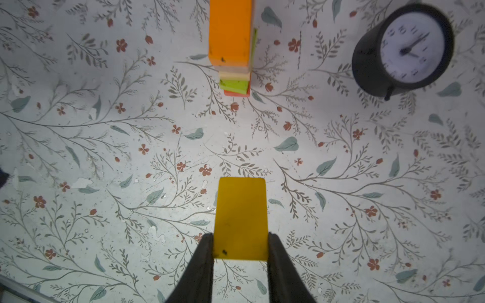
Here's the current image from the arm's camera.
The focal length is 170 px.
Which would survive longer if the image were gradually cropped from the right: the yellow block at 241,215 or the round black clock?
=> the yellow block
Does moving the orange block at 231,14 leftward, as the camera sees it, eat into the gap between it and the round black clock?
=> no
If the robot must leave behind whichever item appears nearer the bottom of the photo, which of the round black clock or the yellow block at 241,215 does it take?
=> the round black clock
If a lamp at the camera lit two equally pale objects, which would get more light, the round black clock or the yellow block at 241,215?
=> the yellow block
